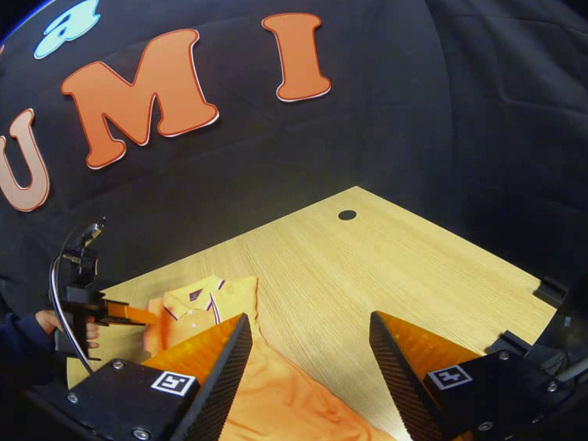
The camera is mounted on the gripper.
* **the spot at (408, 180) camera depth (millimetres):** 804
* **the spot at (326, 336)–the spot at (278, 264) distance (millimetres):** 253
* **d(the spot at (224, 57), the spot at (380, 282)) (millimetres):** 648
